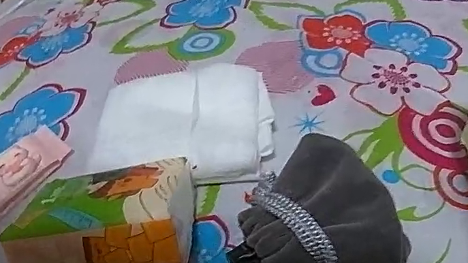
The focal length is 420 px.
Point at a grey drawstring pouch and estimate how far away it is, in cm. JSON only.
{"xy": [323, 221], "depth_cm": 13.3}
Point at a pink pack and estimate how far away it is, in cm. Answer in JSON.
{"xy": [20, 169], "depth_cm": 20.0}
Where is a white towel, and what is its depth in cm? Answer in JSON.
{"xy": [213, 116], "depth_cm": 19.6}
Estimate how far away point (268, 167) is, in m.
0.201
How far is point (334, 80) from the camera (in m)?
0.247
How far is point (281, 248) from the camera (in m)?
0.133
